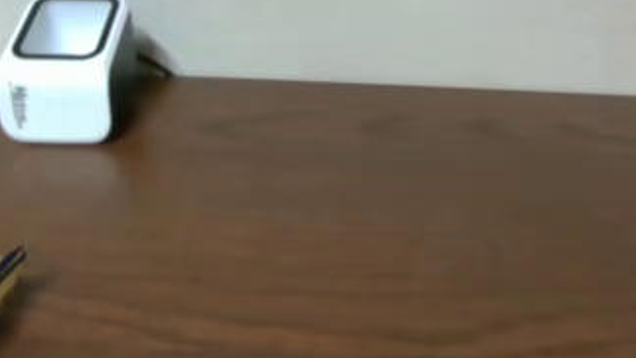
**If you measured straight from the spot at (16, 297) to the spot at (451, 349) with a ruler, what would you get?
a) 83.6 centimetres
b) 23.3 centimetres
c) 44.1 centimetres
d) 12.3 centimetres**
b

**Which lies at a shorter distance from the camera: the spot at (478, 198) or the spot at (307, 333)?
a) the spot at (307, 333)
b) the spot at (478, 198)**
a

**depth of the spot at (621, 252)
a) 3.7 centimetres
b) 38.6 centimetres
c) 17.6 centimetres
d) 8.0 centimetres**
b

**How much extra distance from the camera does the spot at (218, 147) have compared with the spot at (451, 349)?
a) 32.3 centimetres
b) 60.1 centimetres
c) 9.3 centimetres
d) 17.3 centimetres**
d

**Is the spot at (16, 297) located more distant from the camera compared to the spot at (145, 151)?
a) Yes
b) No**
b

**What's the length of the vector from the spot at (307, 333) to the spot at (478, 198)?
a) 7.8 centimetres
b) 17.0 centimetres**
b

